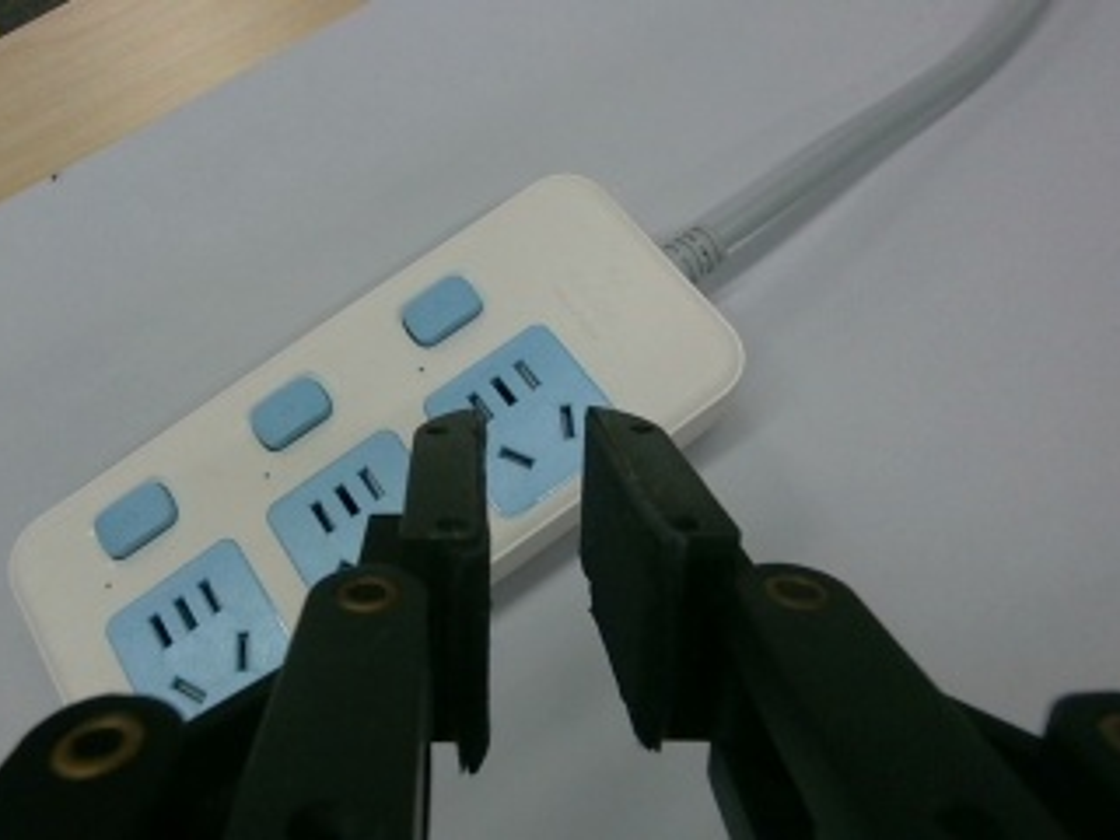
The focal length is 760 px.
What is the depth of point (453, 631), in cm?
7.8
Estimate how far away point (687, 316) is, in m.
0.173
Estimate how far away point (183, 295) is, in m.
0.226
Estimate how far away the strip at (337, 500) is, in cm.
16.8
